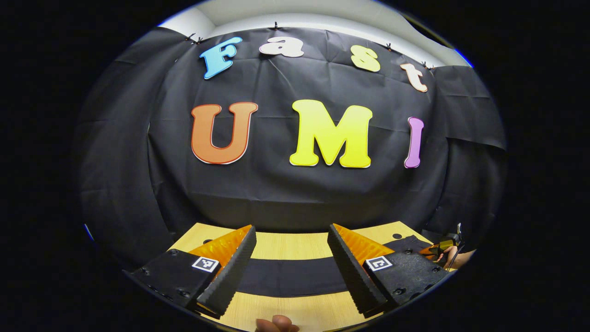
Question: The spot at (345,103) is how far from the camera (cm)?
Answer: It's roughly 57 centimeters from the lens.

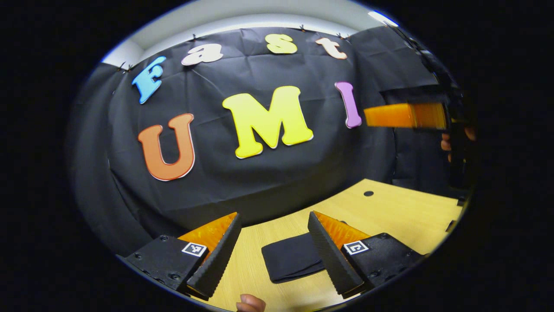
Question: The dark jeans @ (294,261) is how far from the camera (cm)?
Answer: It's roughly 30 centimeters from the lens.

